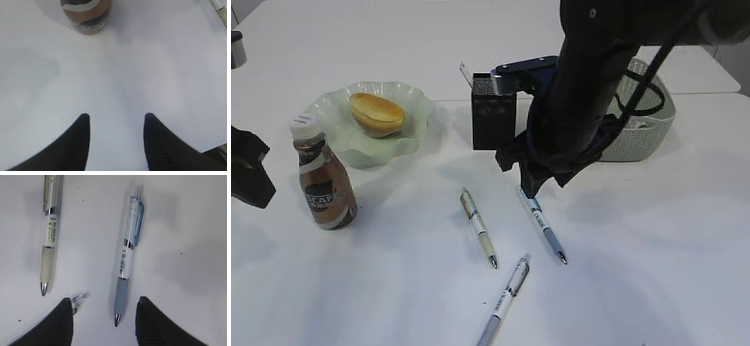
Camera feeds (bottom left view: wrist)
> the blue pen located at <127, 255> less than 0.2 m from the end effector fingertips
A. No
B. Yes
B.
